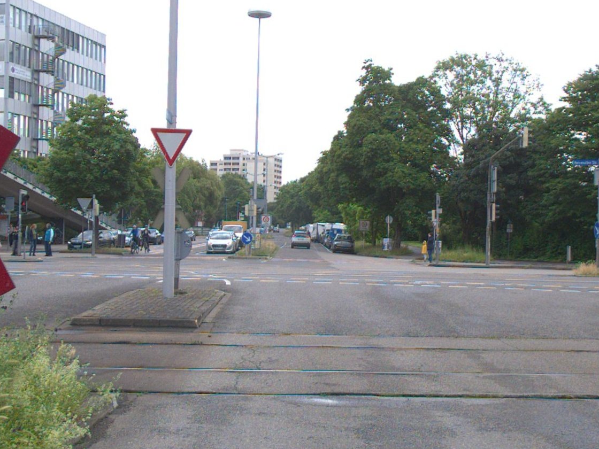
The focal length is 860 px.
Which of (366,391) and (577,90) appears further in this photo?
(577,90)

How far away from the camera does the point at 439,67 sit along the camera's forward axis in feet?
224

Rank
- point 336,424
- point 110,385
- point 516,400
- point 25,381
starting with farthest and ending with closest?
point 516,400 → point 110,385 → point 336,424 → point 25,381

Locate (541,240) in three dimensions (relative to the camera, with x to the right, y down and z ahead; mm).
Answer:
(16924, 1092, 60606)

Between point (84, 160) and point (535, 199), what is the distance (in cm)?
3094

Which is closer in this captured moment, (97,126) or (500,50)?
(97,126)

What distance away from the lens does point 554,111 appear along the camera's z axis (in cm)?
5925

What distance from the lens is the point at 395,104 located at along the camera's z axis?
220 feet

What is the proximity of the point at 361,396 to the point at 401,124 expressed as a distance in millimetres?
60239

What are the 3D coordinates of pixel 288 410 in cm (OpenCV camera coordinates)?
(-10, 154, 747)

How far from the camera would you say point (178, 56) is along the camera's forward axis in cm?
1736

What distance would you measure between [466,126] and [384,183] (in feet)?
28.0

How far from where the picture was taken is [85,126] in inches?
2079

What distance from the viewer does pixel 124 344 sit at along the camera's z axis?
37.5 ft

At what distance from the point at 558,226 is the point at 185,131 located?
51127 mm

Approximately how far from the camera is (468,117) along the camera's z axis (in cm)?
6721

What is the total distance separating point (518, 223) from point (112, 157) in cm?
3000

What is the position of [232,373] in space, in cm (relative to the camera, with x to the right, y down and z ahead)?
(-72, 154, 934)

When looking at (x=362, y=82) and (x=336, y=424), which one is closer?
(x=336, y=424)

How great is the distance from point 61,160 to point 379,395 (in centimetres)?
4501

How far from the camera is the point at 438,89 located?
6699 centimetres

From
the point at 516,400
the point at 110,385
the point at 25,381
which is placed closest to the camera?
the point at 25,381

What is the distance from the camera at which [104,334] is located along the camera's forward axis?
12.5m
